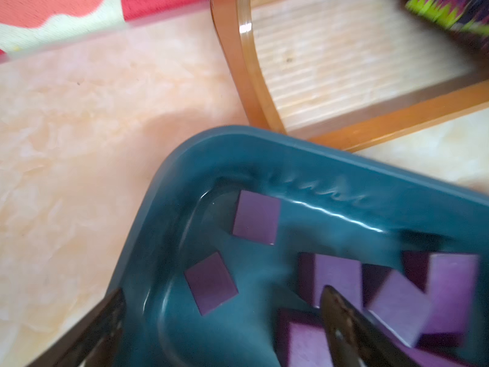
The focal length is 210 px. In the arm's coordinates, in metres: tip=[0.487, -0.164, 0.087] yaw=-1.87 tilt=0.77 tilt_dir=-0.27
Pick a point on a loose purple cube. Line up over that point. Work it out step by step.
Loose purple cube: pixel (211, 282)
Spot straight below the gripper: (222, 279)
Gap right in the image ≈ -0.008 m
Gap up in the image ≈ -0.002 m
Image right, in the arm's axes = (cos(yaw), sin(yaw)) = (cos(-1.87), sin(-1.87)) = (-0.295, -0.956)
Image up, in the arm's axes = (-sin(yaw), cos(yaw)) = (0.956, -0.295)
Move = gap right × image right + gap up × image up = -0.008 × (-0.295, -0.956) + (-0.002) × (0.956, -0.295) = (0.000, 0.008) m
Target = tip + move = (0.487, -0.164) + (0.000, 0.008) = (0.487, -0.156) m
Distance to move = √(0.000² + 0.008²) = 0.008 m
Lined up before moving (within 0.02 m)? 0.008 < 0.02, so yes
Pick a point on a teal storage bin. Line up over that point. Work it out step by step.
Teal storage bin: pixel (172, 197)
Spot straight below the gripper: (222, 279)
Gap right in the image ≈ -0.032 m
Gap up in the image ≈ 0.049 m
Image right, in the arm's axes = (cos(yaw), sin(yaw)) = (cos(-1.87), sin(-1.87)) = (-0.295, -0.956)
Image up, in the arm's axes = (-sin(yaw), cos(yaw)) = (0.956, -0.295)
Move = gap right × image right + gap up × image up = -0.032 × (-0.295, -0.956) + 0.049 × (0.956, -0.295) = (0.056, 0.016) m
Target = tip + move = (0.487, -0.164) + (0.056, 0.016) = (0.543, -0.148) m
Distance to move = √(0.056² + 0.016²) = 0.058 m
Lined up before moving (within 0.02 m)? 0.058 ≥ 0.02, so no
